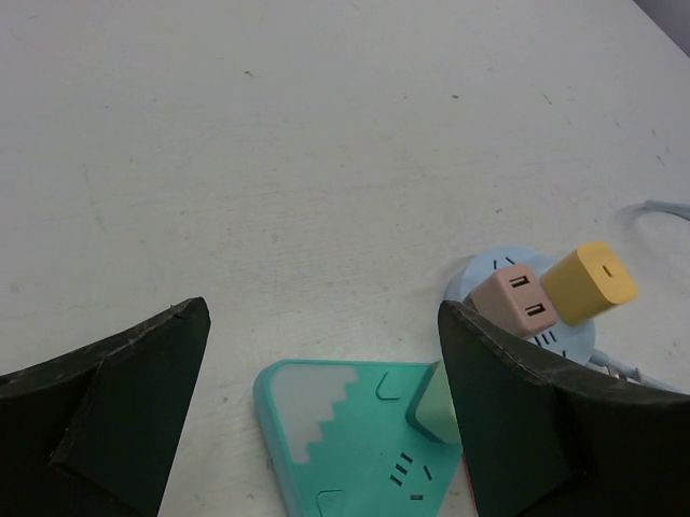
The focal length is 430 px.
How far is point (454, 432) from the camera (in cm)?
21.5
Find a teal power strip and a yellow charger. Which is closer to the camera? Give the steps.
Teal power strip: at (348, 457), depth: about 21.3 cm
Yellow charger: at (590, 282), depth: about 26.0 cm
Comparison: 21.3 < 26.0
Closer: teal power strip
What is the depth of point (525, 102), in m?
0.447
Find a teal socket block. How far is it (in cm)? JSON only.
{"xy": [432, 411], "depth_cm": 21.6}
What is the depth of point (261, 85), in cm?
38.5
